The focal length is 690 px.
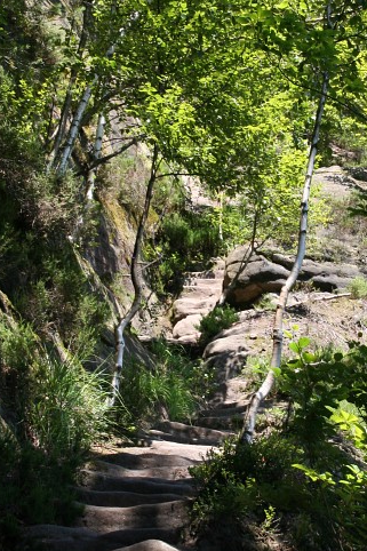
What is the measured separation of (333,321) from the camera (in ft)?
50.3

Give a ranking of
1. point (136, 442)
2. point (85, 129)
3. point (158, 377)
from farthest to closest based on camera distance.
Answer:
point (85, 129)
point (158, 377)
point (136, 442)

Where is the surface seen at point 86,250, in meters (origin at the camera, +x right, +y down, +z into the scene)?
(-1.80, -0.45, 13.03)

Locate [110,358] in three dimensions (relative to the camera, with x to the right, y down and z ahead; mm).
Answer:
(-1112, 1274, 10576)

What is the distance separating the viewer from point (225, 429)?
1100 cm

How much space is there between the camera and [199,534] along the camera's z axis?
211 inches

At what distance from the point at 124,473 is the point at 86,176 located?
6.17 meters

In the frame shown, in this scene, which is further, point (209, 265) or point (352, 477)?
point (209, 265)

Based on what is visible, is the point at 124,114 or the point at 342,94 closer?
the point at 342,94

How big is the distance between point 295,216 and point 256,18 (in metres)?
12.0

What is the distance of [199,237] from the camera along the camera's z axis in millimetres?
20199

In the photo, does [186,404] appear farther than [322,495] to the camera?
Yes

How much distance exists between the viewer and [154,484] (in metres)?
6.78

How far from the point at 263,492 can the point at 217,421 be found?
6.61 metres

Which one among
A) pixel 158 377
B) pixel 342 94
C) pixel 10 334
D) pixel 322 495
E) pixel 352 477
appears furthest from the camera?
pixel 158 377

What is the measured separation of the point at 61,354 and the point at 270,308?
814 centimetres

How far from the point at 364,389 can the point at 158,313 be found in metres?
14.2

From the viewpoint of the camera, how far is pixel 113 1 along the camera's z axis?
1138 cm

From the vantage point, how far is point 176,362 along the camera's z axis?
45.5ft

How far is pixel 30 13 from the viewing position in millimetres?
14146

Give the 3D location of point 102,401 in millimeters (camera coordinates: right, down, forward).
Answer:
(-1036, 1626, 8856)

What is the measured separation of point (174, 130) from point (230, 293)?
29.5ft

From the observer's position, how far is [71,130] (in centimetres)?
1084
